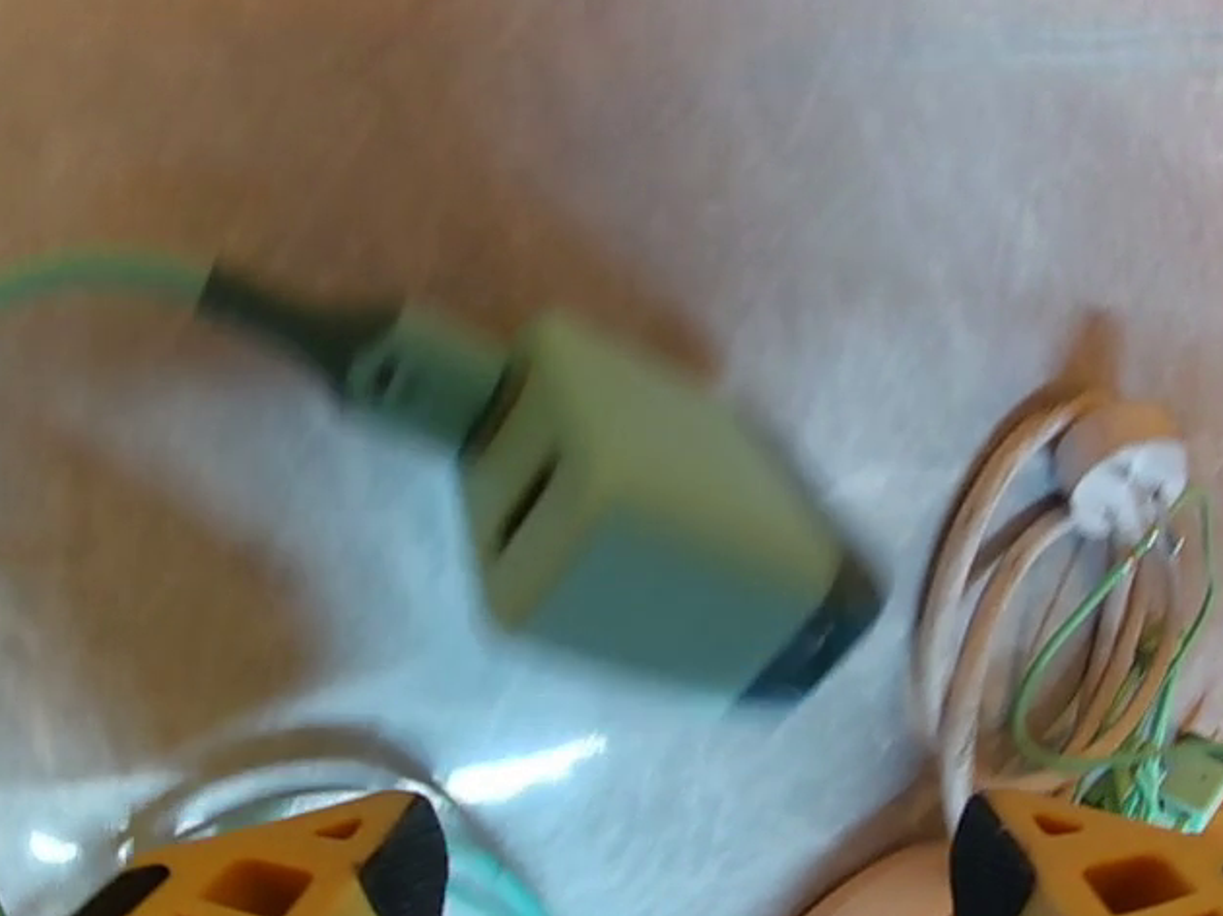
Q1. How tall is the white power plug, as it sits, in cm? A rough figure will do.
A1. 3cm.

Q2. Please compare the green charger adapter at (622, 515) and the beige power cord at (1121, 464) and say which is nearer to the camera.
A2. The green charger adapter.

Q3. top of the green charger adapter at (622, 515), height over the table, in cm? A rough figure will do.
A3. 4cm.

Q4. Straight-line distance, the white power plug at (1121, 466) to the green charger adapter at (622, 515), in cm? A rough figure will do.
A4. 15cm.

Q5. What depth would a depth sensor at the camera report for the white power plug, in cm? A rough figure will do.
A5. 18cm.

